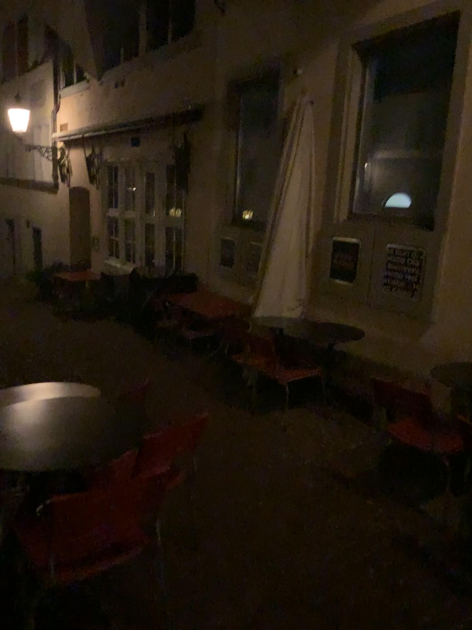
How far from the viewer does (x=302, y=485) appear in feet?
11.0

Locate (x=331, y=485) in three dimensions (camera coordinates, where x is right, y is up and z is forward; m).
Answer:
(0.62, -1.12, 3.33)

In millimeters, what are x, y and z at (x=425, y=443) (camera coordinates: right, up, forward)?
(1025, -726, 2818)

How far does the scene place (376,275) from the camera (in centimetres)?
464

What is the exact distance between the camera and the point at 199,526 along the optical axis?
9.48 feet

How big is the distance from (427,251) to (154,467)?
305 cm

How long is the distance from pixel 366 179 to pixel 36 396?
358 cm

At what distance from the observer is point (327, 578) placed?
8.03 ft

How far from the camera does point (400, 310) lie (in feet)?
14.5

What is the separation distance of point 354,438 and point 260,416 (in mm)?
838

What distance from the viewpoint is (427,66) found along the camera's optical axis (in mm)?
4234

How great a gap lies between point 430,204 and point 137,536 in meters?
3.42

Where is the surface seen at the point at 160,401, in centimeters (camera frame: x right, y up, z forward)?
(-68, -84, 470)

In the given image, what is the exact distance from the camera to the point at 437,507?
2.98m

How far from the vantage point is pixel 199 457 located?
12.2 feet

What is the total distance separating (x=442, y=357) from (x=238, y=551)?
2334 millimetres

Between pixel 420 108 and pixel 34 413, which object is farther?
pixel 420 108

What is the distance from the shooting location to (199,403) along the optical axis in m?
4.69

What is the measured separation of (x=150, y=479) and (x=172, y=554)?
3.13 feet
